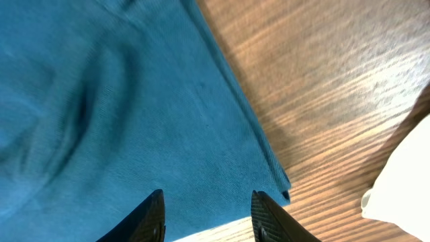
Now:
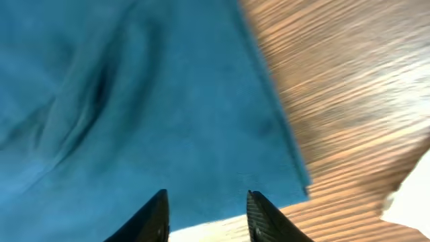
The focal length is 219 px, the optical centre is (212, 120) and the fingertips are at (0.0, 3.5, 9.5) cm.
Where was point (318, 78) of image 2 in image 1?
[287, 88]
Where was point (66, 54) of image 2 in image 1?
[46, 80]
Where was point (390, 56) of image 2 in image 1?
[350, 65]
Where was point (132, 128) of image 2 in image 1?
[117, 145]
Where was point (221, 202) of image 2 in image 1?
[209, 211]
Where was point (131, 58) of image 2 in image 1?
[109, 81]
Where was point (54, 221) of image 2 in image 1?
out of view
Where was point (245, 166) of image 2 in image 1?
[227, 175]
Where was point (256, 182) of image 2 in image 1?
[238, 190]
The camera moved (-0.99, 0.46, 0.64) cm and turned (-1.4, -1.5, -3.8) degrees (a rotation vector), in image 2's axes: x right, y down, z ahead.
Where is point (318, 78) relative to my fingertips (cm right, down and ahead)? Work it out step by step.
In image 1: (287, 88)
Lens distortion: small
Without the rotation = (287, 88) rotated by (1.4, 1.5, 3.8) degrees = (296, 87)
Disparity in x = 296 - 318 = -22 px
Pixels from centre = 296 - 212 = 84 px
Depth = (focal length * move right - pixels from centre * move ahead) / disparity = (219 * (-0.99) - 84 * 0.64) / (-22) = (-216.81 - 53.76) / (-22) = -270.57 / (-22) = 12.3 cm
Right of the camera = (x - centre x) * depth / focal length = (318 - 212) * 12.3 / 219 = 6.0 cm
Down from the camera = (y - centre y) * depth / focal length = (78 - 120) * 12.3 / 219 = -2.4 cm
From the fingertips = (right, down, depth) - fingertips = (6.0, -2.4, 12.3) - (0.0, 3.5, 9.5) = (6.0, -5.9, 2.8) cm
Between the fingers? no
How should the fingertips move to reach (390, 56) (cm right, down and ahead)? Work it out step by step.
In image 1: (350, 65)
Lens distortion: small
Without the rotation = (350, 65) rotated by (1.4, 1.5, 3.8) degrees = (363, 68)
Disparity in x = 363 - 390 = -27 px
Pixels from centre = 363 - 212 = 151 px
Depth = (focal length * move right - pixels from centre * move ahead) / disparity = (219 * (-0.99) - 151 * 0.64) / (-27) = (-216.81 - 96.64) / (-27) = -313.45 / (-27) = 11.6 cm
Right of the camera ≈ 9.6 cm
Down from the camera ≈ -3.4 cm
From the fingertips = (right, down, depth) - fingertips = (9.6, -3.4, 11.6) - (0.0, 3.5, 9.5) = (9.6, -6.9, 2.1) cm
Between the fingers? no
